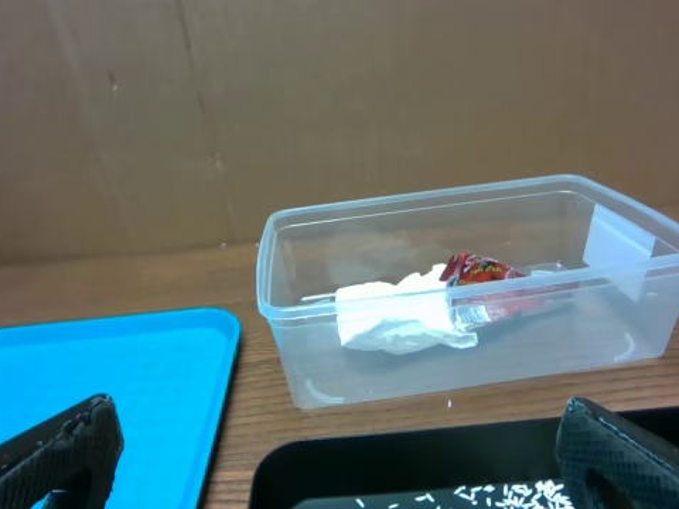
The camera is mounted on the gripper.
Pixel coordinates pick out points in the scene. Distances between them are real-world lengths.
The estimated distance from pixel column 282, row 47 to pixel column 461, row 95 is 223 mm.
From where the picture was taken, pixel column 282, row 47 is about 531 mm away.
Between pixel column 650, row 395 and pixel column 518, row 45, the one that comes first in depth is pixel column 650, row 395.
